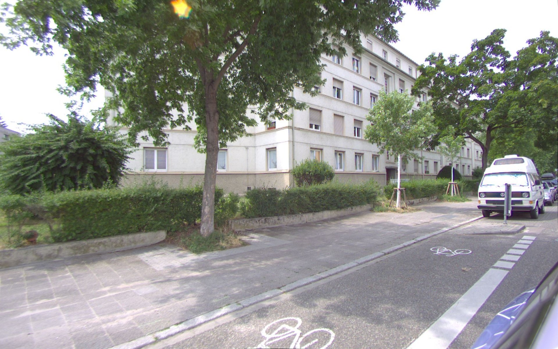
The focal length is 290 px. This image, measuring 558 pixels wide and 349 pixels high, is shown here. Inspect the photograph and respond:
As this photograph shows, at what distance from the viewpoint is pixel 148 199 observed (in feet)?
22.8

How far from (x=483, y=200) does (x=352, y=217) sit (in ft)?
18.1

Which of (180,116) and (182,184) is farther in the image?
(182,184)

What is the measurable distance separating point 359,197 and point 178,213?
28.9 ft

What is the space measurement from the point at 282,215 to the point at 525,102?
22391 mm

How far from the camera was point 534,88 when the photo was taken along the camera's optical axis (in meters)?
19.4

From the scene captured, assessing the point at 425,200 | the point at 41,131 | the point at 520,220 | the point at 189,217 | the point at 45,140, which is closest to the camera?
the point at 189,217

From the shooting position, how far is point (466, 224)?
1006cm

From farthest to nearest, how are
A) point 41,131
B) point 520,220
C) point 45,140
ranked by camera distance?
1. point 520,220
2. point 41,131
3. point 45,140

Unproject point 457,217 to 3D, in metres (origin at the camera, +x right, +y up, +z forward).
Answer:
(7.36, -1.81, 11.69)

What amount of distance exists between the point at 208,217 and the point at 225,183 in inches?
602

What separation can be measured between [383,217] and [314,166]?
4.56m

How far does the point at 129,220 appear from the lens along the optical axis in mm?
6679

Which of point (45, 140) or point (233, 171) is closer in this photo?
point (45, 140)

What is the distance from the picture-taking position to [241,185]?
896 inches

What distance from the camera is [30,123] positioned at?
891cm

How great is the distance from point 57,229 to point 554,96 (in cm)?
2639

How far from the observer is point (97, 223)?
6.29m

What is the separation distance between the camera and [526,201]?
35.7 ft

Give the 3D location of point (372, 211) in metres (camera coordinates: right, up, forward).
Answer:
(4.43, -1.79, 13.14)

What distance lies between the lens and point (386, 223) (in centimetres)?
1009

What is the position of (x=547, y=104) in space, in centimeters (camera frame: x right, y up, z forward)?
(1744, 408, 1848)

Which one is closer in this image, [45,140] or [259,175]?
[45,140]
